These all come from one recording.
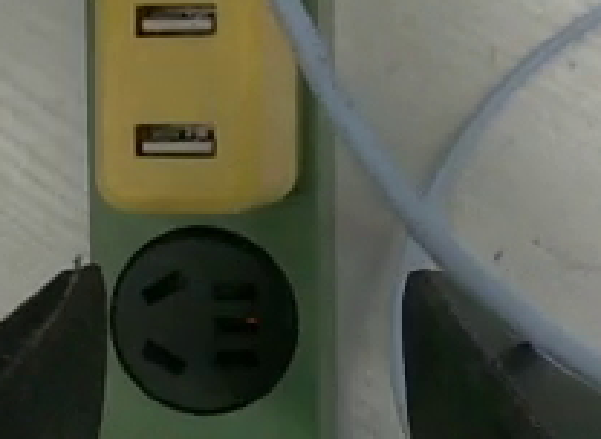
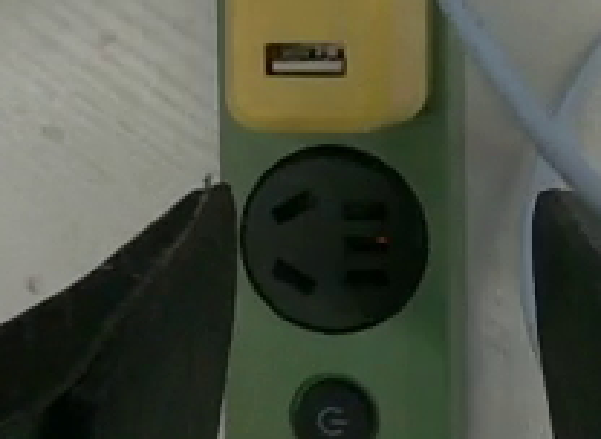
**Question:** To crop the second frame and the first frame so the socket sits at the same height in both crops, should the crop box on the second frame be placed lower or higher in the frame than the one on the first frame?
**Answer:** higher

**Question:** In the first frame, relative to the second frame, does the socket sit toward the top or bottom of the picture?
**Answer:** bottom

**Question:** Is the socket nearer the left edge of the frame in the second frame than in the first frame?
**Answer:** no

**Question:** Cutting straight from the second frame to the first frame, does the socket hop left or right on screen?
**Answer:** left

